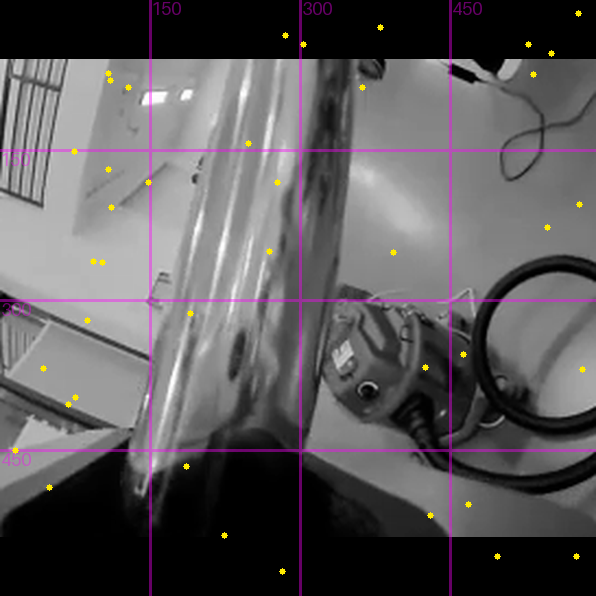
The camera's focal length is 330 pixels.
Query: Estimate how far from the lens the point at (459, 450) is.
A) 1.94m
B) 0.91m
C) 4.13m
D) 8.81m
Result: B) 0.91m
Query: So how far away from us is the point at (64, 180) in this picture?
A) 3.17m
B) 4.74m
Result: A) 3.17m
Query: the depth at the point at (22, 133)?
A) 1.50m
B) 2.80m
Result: B) 2.80m
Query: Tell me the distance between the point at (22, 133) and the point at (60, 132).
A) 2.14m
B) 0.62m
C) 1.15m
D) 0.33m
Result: B) 0.62m
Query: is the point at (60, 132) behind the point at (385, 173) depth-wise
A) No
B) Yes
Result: B) Yes
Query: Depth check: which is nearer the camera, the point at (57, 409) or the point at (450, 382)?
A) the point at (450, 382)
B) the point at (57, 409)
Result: A) the point at (450, 382)
